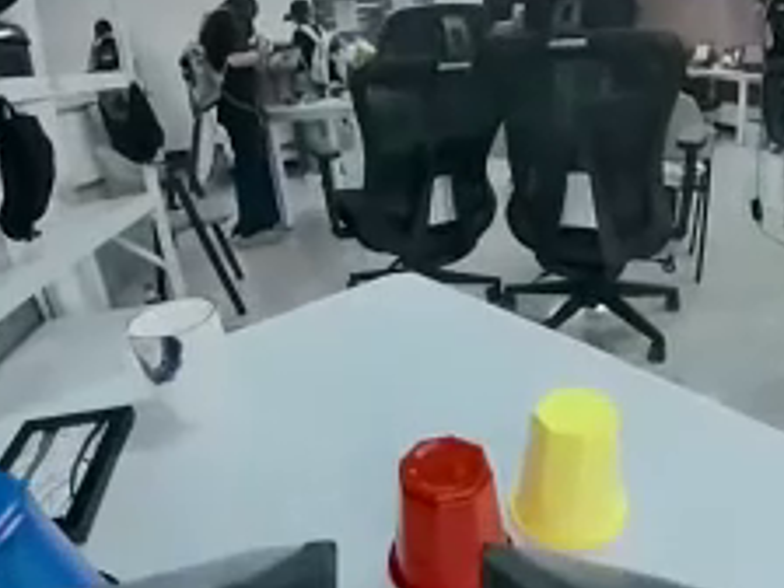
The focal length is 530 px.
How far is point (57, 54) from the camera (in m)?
3.897
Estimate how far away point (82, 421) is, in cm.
42.6
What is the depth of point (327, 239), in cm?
305.6
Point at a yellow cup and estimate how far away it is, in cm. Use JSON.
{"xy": [575, 488], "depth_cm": 27.9}
